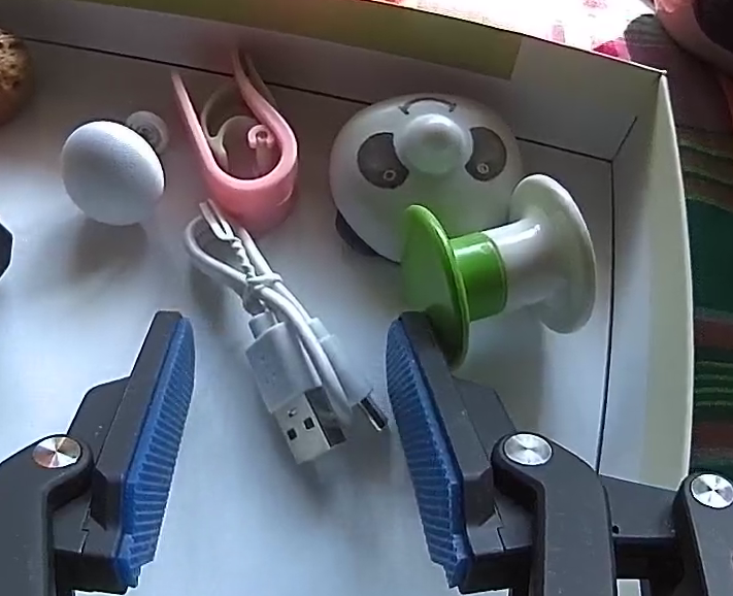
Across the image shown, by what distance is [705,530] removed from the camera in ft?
0.235

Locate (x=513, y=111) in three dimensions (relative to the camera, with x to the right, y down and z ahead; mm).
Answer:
(39, -47, 158)

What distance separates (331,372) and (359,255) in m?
0.037

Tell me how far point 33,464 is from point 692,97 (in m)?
0.207

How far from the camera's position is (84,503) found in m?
0.075

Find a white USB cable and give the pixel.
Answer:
[289,374]

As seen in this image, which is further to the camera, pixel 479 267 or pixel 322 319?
pixel 322 319

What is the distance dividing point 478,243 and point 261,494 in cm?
6.4

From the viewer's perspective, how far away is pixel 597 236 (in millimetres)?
153

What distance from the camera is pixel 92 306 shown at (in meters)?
0.134

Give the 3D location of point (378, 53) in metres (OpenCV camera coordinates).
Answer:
(0.004, -0.061, 0.150)

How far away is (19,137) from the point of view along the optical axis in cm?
15.1

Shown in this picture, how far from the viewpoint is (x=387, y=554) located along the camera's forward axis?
0.387 feet

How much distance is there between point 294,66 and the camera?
0.158 metres

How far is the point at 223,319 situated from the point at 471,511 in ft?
0.251

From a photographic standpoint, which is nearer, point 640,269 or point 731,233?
point 640,269

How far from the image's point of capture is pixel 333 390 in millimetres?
118

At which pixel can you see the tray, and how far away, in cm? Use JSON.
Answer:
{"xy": [184, 18], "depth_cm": 15.0}

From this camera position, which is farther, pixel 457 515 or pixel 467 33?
pixel 467 33
